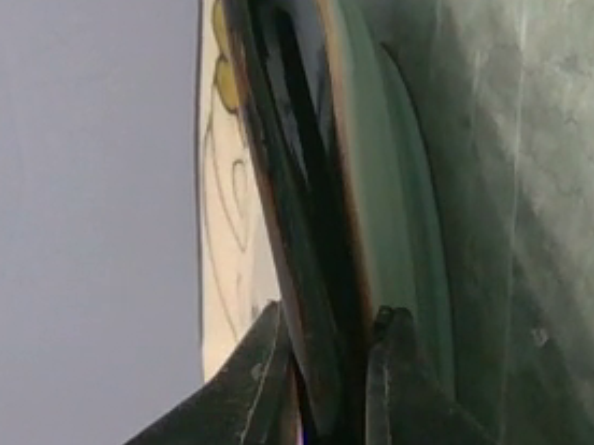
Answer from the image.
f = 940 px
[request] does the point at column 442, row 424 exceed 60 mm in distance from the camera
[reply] yes
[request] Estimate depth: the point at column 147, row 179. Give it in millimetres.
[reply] approximately 523 mm
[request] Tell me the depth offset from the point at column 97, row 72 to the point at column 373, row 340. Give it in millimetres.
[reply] approximately -364 mm
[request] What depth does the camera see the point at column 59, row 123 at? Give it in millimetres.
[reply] approximately 501 mm
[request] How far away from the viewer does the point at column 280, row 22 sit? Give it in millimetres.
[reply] approximately 190 mm
